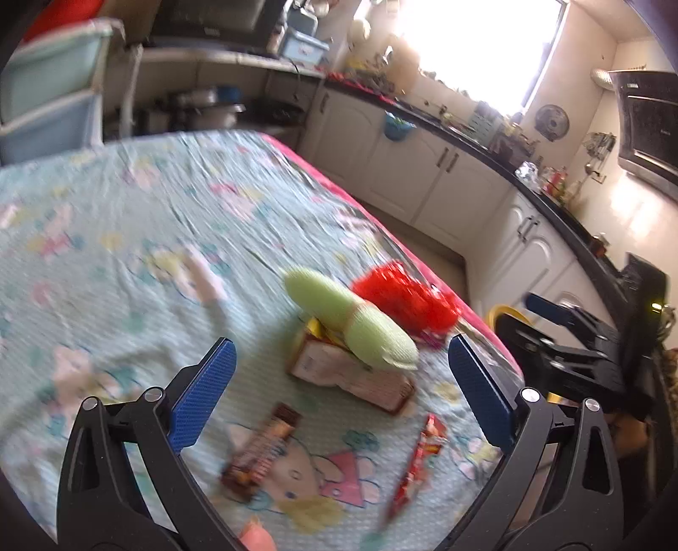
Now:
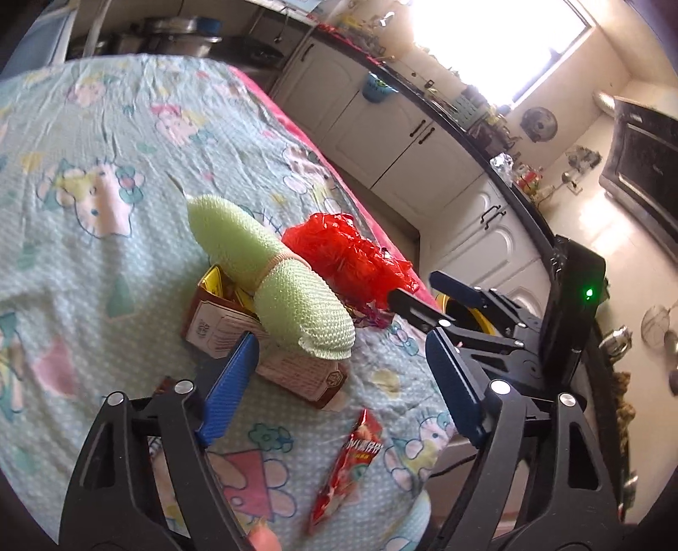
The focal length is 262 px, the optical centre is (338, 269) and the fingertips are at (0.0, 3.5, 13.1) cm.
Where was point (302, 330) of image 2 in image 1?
[384, 356]
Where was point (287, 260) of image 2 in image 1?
[365, 307]
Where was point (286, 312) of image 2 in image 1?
[370, 344]
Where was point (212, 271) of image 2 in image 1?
[311, 321]
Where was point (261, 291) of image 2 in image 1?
[348, 331]
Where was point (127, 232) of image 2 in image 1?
[226, 299]
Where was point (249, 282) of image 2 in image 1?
[336, 325]
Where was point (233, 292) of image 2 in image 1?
[325, 334]
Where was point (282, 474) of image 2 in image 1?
[371, 468]
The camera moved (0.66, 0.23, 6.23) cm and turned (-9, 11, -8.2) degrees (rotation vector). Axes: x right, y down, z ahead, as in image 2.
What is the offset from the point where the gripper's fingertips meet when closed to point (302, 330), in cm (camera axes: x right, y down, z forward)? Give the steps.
In image 1: (384, 356)
Lens distortion: too large to triangulate
Estimated depth ~ 10.4 cm
Right of the camera = (x - centre x) * depth / focal length = (302 - 338) * 10.4 / 262 = -1.4 cm
Down from the camera = (y - centre y) * depth / focal length = (330 - 269) * 10.4 / 262 = 2.4 cm
From the fingertips = (right, down, depth) - fingertips = (-1.4, 2.4, 10.4) - (0.0, 3.5, 13.1) = (-1.4, -1.1, -2.7) cm
Is that point where the fingertips would close? maybe
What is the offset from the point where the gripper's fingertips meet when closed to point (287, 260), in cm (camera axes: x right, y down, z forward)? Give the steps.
In image 1: (365, 307)
Lens distortion: small
Corrected for the turn = (365, 307) rotated by (9, -11, 8.2) degrees = (312, 265)
Parallax in x = 312 - 287 = 25 px
Pixels from centre = 312 - 338 = -26 px
Depth = (focal length * move right - pixels from centre * move ahead) / parallax = (262 * 0.66 - (-26) * 6.23) / 25 = (172.92 - (-161.98)) / 25 = 334.9 / 25 = 13.4 cm
Right of the camera = (x - centre x) * depth / focal length = (287 - 338) * 13.4 / 262 = -2.6 cm
Down from the camera = (y - centre y) * depth / focal length = (260 - 269) * 13.4 / 262 = -0.5 cm
From the fingertips = (right, down, depth) - fingertips = (-2.6, -0.5, 13.4) - (0.0, 3.5, 13.1) = (-2.6, -4.0, 0.3) cm
Is that point where the fingertips would close? no
